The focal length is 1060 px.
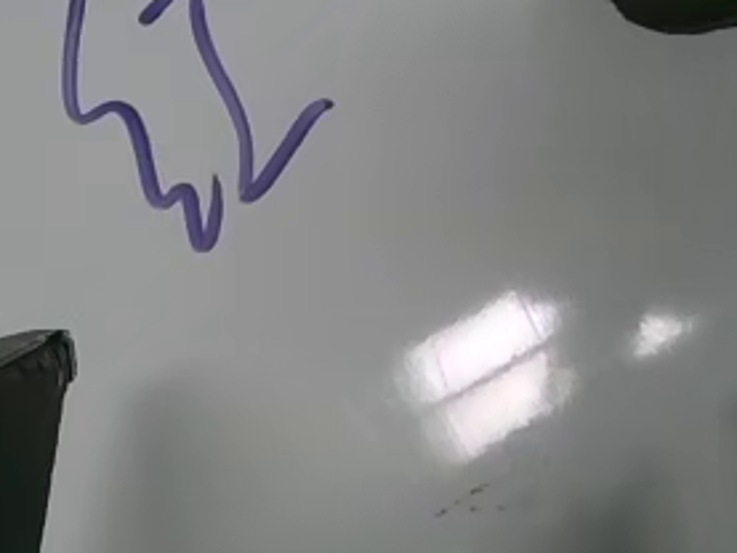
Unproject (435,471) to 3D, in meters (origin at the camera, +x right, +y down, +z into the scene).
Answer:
(0.008, 0.024, 0.129)

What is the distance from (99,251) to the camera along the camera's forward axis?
137mm

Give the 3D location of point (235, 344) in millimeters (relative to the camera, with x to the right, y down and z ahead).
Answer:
(-17, 9, 133)

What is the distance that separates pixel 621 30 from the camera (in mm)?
155

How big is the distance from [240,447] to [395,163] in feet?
0.145

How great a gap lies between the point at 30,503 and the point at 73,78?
0.238 feet

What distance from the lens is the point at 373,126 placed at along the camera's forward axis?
0.146 meters

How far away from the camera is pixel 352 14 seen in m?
0.153

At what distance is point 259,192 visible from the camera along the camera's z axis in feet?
0.464

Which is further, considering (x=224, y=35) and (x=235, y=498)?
(x=224, y=35)

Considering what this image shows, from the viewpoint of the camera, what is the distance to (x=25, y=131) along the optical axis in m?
0.142

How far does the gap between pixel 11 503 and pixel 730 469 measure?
8.7 cm

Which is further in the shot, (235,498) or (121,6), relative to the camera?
(121,6)

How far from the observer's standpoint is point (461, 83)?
0.492ft

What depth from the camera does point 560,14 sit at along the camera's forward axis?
0.156 m

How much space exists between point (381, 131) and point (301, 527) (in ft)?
0.181

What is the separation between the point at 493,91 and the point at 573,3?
0.066ft

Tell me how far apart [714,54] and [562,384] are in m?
0.057

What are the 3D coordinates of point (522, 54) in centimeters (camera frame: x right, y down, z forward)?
(2.2, -3.2, 15.2)

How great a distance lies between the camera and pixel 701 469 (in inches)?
5.17
